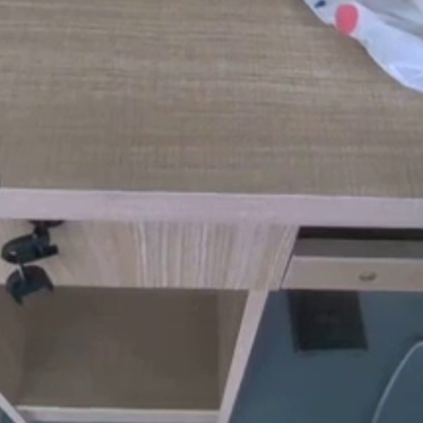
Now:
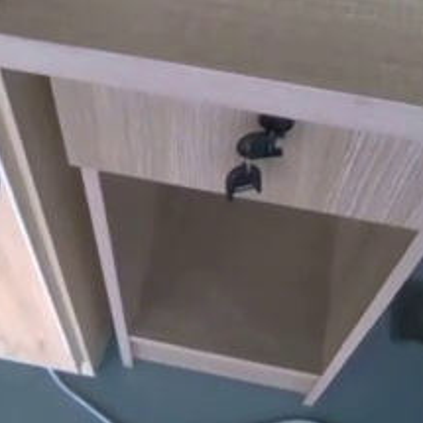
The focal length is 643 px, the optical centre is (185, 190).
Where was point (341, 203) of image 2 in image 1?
[152, 278]
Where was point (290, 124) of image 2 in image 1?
[57, 222]
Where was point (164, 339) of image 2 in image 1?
[54, 403]
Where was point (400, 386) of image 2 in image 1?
[309, 397]
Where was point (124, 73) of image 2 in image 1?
out of view
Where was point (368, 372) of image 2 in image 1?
[276, 389]
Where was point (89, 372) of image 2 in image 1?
out of view
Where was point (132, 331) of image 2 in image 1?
[18, 401]
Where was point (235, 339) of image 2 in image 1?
[126, 389]
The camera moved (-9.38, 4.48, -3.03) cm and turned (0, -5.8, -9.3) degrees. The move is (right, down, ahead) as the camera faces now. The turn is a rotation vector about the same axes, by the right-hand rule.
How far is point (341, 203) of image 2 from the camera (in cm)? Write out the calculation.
Same point in image 1: (152, 278)
Lens distortion: small
Without the rotation = (152, 278) rotated by (0, 5.8, 9.3) degrees = (203, 277)
Shift in x = 203 - 341 = -138 px
Pixels from centre = 203 - 185 = 18 px
Depth = (focal length × move right - pixels from centre × move ahead) / shift = (643 × (-9.38) - 18 × (-3.03)) / (-138) = (-6031.34 - (-54.54)) / (-138) = -5976.8 / (-138) = 43.3 cm
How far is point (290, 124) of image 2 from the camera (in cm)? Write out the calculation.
Same point in image 1: (57, 222)
Lens distortion: small
Without the rotation = (57, 222) rotated by (0, 5.8, 9.3) degrees = (120, 206)
Shift in x = 120 - 290 = -170 px
Pixels from centre = 120 - 185 = -65 px
Depth = (focal length × move right - pixels from centre × move ahead) / shift = (643 × (-9.38) - (-65) × (-3.03)) / (-170) = (-6031.34 - 196.95) / (-170) = -6228.29 / (-170) = 36.6 cm
